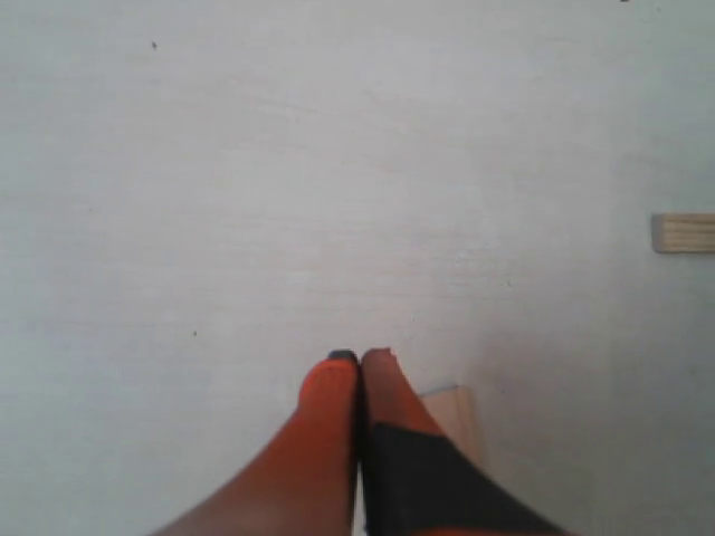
Camera distance of pixel (447, 296) in millimeters?
Answer: 230
Find the depth of pixel (644, 267). In millimeters, please.
Answer: 262
Find the depth of pixel (177, 242). In millimeters, please.
Answer: 202
What's the camera's distance to pixel (177, 182) in millimeters?
Answer: 205
